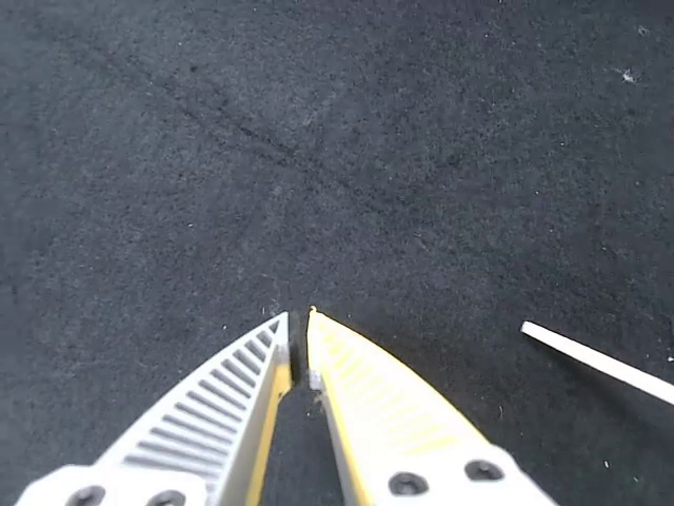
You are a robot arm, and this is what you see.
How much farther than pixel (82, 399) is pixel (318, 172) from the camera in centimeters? 3.0 centimeters
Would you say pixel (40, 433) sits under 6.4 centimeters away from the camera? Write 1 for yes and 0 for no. 0
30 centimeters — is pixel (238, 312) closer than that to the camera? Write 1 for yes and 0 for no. 1
